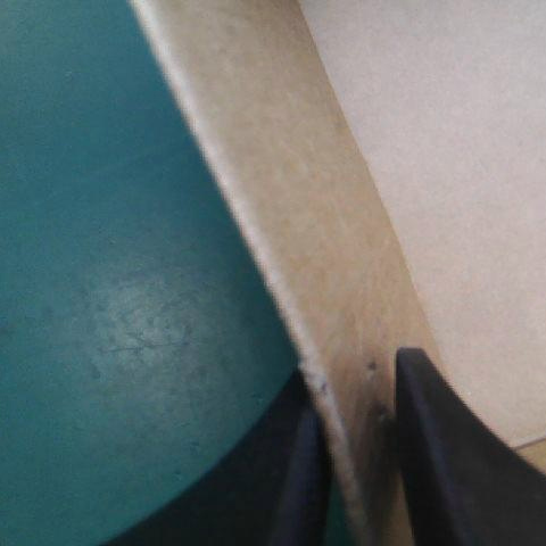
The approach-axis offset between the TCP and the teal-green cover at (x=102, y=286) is 76 mm.
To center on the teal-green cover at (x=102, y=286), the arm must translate left.
